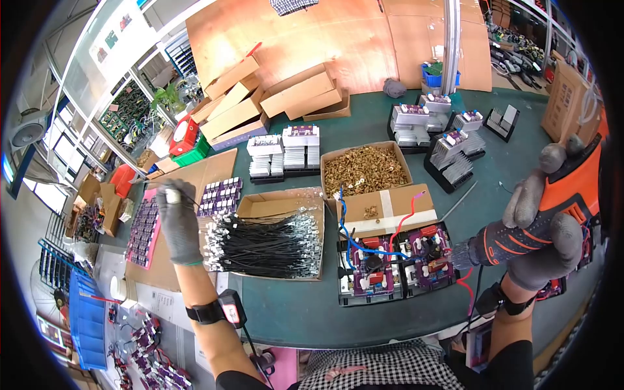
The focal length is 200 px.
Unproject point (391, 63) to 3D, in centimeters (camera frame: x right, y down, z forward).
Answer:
(33.3, -49.7, 64.0)

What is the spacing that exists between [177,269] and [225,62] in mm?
853

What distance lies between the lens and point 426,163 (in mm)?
464

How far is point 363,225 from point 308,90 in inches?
18.51

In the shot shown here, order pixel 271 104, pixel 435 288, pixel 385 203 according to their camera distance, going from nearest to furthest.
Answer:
pixel 435 288 → pixel 385 203 → pixel 271 104

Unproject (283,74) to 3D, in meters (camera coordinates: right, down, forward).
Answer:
(-0.105, -0.473, 0.741)

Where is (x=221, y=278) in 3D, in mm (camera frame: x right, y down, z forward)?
(-235, 246, 464)

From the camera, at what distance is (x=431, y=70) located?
54.2 cm

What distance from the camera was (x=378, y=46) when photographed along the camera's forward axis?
2.018 ft

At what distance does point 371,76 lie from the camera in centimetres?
69.4

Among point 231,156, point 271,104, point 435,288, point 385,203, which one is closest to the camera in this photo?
point 435,288

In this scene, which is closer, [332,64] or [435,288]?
[435,288]

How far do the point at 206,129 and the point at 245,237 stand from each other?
0.492 metres

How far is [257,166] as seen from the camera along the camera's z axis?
22.94 inches

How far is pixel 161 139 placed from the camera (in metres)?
0.726

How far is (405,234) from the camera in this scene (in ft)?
1.057

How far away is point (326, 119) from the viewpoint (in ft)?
2.278

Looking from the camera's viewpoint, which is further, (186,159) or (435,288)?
(186,159)

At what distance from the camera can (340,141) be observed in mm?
609

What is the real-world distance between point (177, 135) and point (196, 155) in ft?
0.557

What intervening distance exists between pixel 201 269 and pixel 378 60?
0.873 meters

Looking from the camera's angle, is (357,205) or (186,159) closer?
(357,205)

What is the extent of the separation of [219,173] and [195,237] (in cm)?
43.3
